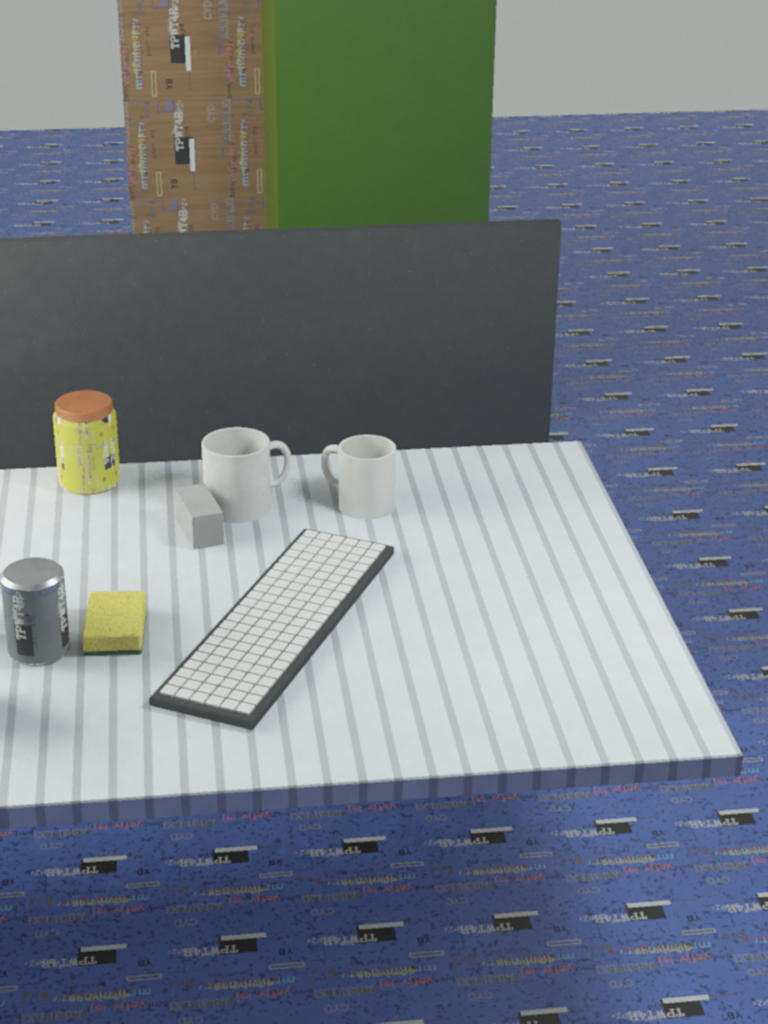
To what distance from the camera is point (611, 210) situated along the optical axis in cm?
582.6

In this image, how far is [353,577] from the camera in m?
2.272

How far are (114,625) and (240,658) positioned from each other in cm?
16.2

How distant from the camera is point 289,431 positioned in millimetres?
2870

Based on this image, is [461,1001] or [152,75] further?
[152,75]

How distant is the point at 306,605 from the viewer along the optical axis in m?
2.210

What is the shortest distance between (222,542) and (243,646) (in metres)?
0.280

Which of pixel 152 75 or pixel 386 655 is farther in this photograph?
pixel 152 75

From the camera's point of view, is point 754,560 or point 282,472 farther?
point 754,560

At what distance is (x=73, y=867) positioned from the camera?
9.504 ft

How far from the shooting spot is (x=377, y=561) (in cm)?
231.4

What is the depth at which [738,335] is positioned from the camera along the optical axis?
490.0cm

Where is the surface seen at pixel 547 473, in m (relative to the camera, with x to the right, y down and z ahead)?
(0.234, -0.055, 2.571)

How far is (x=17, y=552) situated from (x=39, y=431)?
496mm

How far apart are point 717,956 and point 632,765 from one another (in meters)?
0.895

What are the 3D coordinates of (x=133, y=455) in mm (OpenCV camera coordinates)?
(-398, -90, 2854)

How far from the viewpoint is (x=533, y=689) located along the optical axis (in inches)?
81.92

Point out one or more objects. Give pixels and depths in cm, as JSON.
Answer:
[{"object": "mug", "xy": [241, 472], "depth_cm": 239.7}, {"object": "jar", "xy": [86, 442], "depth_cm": 245.4}]
